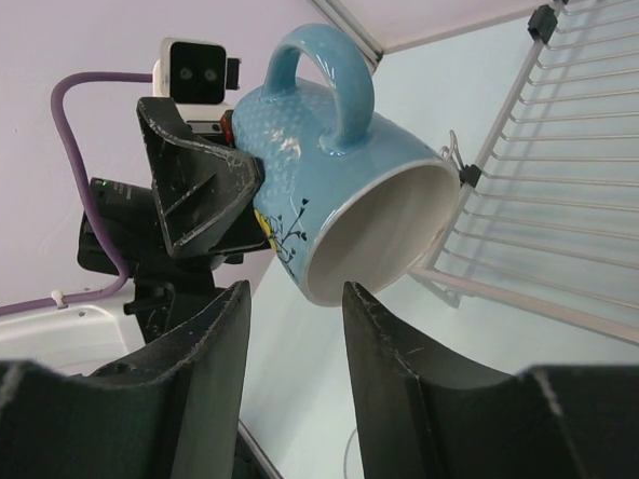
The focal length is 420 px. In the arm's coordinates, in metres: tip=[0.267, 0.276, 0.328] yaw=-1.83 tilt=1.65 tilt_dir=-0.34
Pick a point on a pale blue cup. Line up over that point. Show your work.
Pale blue cup: at (363, 190)
Where the gripper would land: (615, 476)
Error right in the picture ~ 0.033 m, after correcting for the viewing angle (in raw pixels, the point is left of the landing spot)
Error up in the picture ~ 0.027 m
Picture right, in the arm's axes = (cos(yaw), sin(yaw)) = (cos(-1.83), sin(-1.83)) = (-0.256, -0.967)
Picture up, in the arm's axes = (-sin(yaw), cos(yaw)) = (0.967, -0.256)
Move = error right * picture right + error up * picture up = 0.033 * (-0.256, -0.967) + 0.027 * (0.967, -0.256) = (0.018, -0.039) m
New position = tip + move = (0.267, 0.276) + (0.018, -0.039) = (0.285, 0.237) m
Length of the move = sqrt(0.018**2 + (-0.039)**2) = 0.043 m
Lined up before the move (within 0.02 m)? 0.043 >= 0.02, so no
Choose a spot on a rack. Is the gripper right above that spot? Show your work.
Rack: at (540, 240)
Where the gripper would land: (615, 476)
Error right in the picture ~ 0.038 m, after correcting for the viewing angle (in raw pixels, the point is left of the landing spot)
Error up in the picture ~ 0.205 m
Picture right, in the arm's axes = (cos(yaw), sin(yaw)) = (cos(-1.83), sin(-1.83)) = (-0.256, -0.967)
Picture up, in the arm's axes = (-sin(yaw), cos(yaw)) = (0.967, -0.256)
Move = error right * picture right + error up * picture up = 0.038 * (-0.256, -0.967) + 0.205 * (0.967, -0.256) = (0.189, -0.089) m
New position = tip + move = (0.267, 0.276) + (0.189, -0.089) = (0.456, 0.187) m
Length of the move = sqrt(0.189**2 + (-0.089)**2) = 0.209 m
Lined up (within 0.02 m)? 0.209 >= 0.02, so no
